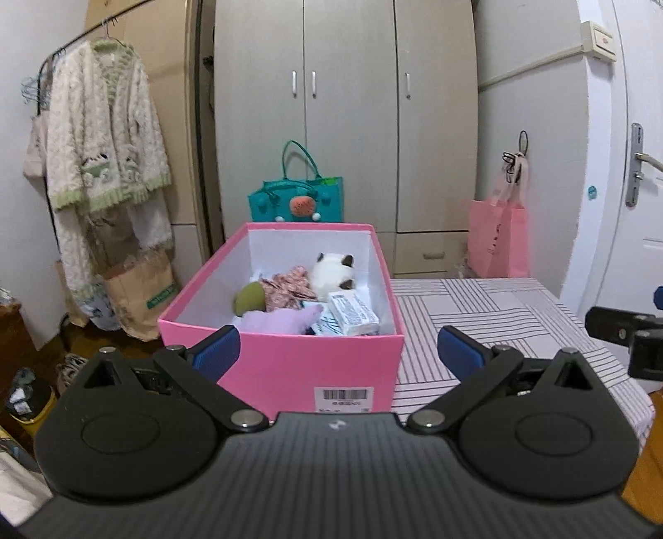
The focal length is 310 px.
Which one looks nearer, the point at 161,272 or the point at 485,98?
the point at 485,98

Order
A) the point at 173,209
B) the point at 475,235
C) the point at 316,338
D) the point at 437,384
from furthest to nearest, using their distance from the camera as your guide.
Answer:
the point at 173,209
the point at 475,235
the point at 437,384
the point at 316,338

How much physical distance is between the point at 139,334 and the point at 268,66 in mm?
1160

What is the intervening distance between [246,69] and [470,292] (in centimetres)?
103.2

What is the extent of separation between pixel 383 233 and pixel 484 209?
16.47 inches

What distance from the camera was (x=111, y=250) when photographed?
1.264 m

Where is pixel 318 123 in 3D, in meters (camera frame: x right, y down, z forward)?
(-0.060, -0.477, 1.044)

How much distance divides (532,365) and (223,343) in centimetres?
11.3

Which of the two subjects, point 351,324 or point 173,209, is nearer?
point 351,324

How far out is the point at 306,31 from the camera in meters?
0.904

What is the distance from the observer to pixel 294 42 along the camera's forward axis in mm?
918

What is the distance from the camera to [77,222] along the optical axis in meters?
0.768

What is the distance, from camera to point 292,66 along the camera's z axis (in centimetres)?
95.6

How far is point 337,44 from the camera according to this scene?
0.932m

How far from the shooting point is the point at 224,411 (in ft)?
0.207

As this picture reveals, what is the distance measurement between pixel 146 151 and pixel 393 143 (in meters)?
0.953

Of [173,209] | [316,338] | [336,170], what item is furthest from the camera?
[173,209]

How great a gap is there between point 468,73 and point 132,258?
156.2 centimetres

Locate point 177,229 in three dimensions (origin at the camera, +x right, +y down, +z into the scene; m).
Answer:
(-0.716, -0.124, 1.276)

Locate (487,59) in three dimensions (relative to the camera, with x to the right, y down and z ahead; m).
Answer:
(0.606, -0.780, 0.936)

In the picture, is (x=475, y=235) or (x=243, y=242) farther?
(x=475, y=235)

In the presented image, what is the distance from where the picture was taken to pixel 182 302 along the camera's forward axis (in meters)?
0.262

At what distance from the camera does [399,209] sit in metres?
1.183
